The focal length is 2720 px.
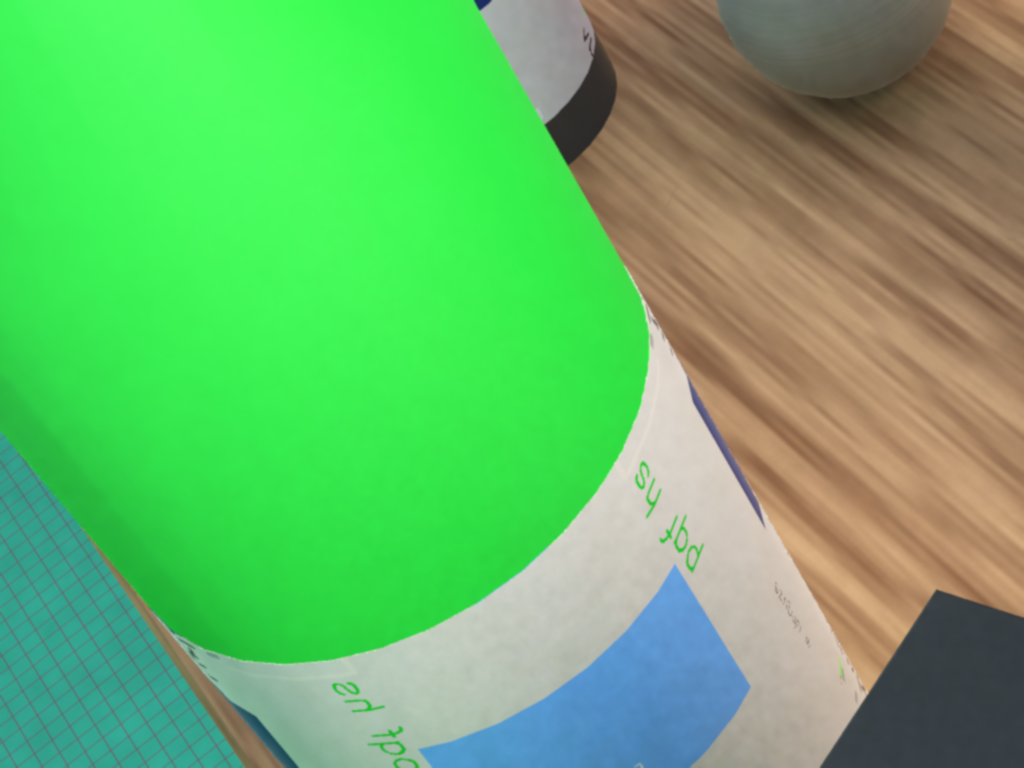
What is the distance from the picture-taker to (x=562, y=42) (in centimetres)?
67.2

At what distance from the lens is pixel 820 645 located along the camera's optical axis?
44.7 cm

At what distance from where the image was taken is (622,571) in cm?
39.1

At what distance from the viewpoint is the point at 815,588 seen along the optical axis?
22.11 inches

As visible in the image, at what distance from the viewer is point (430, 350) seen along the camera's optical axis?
0.353 metres

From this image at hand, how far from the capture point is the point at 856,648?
547 mm

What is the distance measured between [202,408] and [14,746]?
1.534 metres

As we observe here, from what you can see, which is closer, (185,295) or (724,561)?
(185,295)

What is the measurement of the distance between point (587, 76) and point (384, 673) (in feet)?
1.058

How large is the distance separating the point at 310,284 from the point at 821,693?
14.3 cm

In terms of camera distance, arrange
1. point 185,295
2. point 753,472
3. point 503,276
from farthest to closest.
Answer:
1. point 753,472
2. point 503,276
3. point 185,295

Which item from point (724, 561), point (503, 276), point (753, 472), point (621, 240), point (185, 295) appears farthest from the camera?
point (621, 240)

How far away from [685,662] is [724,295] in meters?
0.233

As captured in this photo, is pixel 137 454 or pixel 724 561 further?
pixel 724 561

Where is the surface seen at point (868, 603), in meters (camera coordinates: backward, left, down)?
(-0.553, -0.072, 0.045)

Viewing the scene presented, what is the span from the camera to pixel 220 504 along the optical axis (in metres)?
0.359

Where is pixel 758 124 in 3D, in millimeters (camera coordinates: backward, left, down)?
(-665, -60, -63)

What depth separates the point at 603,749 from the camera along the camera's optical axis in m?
0.405

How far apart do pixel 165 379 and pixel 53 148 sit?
34 mm

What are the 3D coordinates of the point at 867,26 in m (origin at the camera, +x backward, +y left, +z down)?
(-0.620, -0.081, -0.081)

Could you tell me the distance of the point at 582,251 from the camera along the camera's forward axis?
1.244 feet

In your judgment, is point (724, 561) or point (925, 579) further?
point (925, 579)

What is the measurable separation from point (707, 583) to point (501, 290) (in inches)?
2.80
